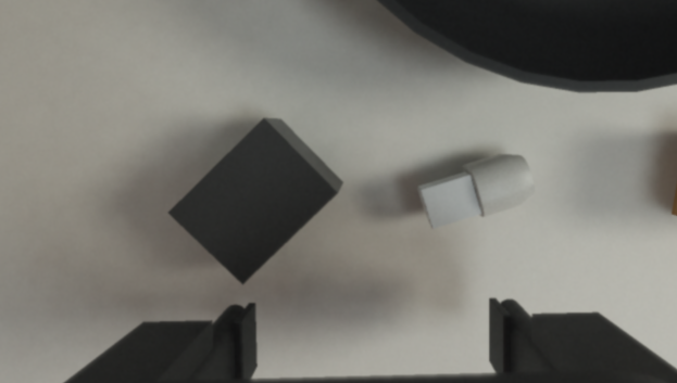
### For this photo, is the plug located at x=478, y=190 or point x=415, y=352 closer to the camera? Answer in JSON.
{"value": "plug located at x=478, y=190"}

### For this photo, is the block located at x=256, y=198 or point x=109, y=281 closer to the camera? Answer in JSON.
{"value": "block located at x=256, y=198"}

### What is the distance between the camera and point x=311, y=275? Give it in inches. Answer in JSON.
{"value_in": 6.8}

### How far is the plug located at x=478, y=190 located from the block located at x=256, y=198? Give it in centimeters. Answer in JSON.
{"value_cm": 7.3}

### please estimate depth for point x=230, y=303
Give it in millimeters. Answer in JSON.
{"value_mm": 176}

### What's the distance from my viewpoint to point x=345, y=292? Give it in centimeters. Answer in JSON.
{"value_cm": 17.2}

